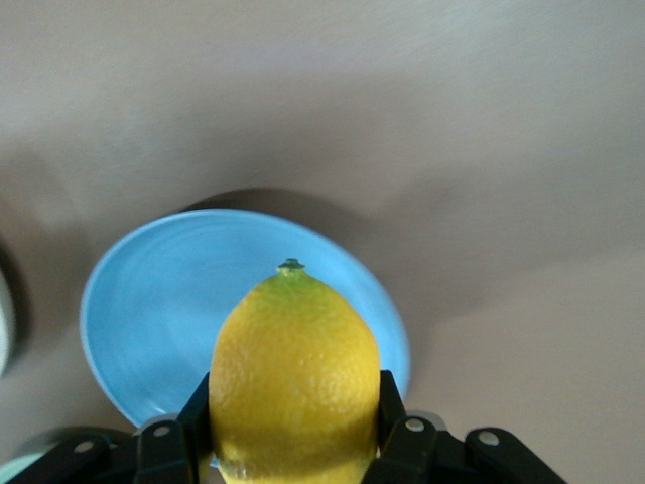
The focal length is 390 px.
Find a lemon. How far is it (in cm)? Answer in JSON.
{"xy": [292, 379], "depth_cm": 12.2}
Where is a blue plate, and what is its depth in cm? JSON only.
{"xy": [152, 301], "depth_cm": 25.8}
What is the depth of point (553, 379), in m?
0.261
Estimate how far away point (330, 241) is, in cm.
23.5
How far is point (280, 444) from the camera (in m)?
0.118
